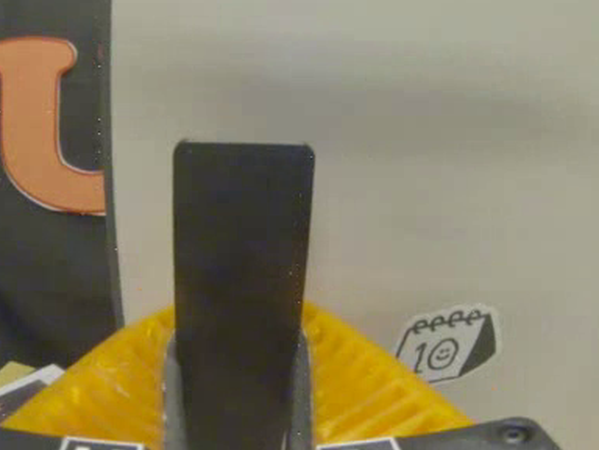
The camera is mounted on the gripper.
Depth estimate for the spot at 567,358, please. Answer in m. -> roughly 0.19 m
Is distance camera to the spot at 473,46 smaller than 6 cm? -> no
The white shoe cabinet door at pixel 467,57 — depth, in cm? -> roughly 14 cm
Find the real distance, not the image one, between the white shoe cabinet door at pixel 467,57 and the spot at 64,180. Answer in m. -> roughly 0.70 m
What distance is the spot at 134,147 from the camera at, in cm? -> roughly 13 cm
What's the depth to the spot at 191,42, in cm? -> roughly 12 cm
